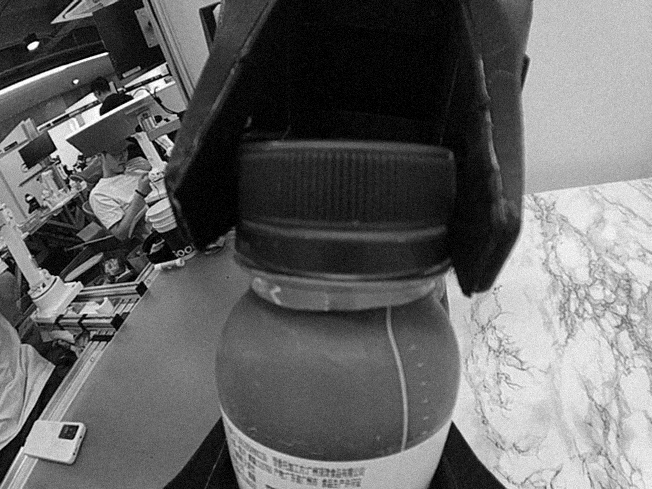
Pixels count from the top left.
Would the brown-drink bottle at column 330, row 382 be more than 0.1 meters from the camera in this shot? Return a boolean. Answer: False
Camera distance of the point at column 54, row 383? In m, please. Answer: 0.684 meters
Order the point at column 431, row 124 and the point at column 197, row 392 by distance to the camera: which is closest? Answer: The point at column 431, row 124
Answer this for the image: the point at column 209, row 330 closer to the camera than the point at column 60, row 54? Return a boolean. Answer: True
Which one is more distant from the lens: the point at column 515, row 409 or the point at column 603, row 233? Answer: The point at column 603, row 233
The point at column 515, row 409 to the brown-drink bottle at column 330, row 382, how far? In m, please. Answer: 0.364 meters
